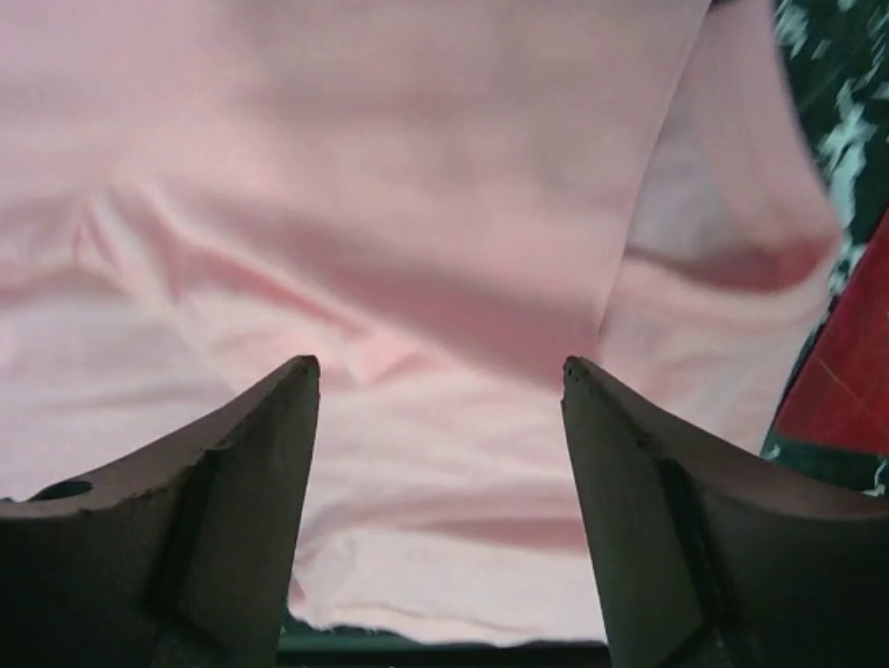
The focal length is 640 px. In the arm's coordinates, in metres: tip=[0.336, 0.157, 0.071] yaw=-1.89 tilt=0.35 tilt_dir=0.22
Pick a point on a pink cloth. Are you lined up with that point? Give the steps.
Pink cloth: at (442, 145)
Spot straight below the gripper: (473, 248)
Offset right in the picture ≈ -0.010 m
Offset up in the picture ≈ 0.034 m
Picture right, in the arm's axes = (cos(yaw), sin(yaw)) = (cos(-1.89), sin(-1.89)) = (-0.314, -0.949)
Picture up, in the arm's axes = (-sin(yaw), cos(yaw)) = (0.949, -0.314)
Move = offset right × picture right + offset up × picture up = -0.010 × (-0.314, -0.949) + 0.034 × (0.949, -0.314) = (0.035, -0.001) m
Target = tip + move = (0.336, 0.157) + (0.035, -0.001) = (0.371, 0.156) m
Distance to move = √(0.035² + (-0.001)²) = 0.035 m
Lined up (within 0.02 m)? 0.035 ≥ 0.02, so no
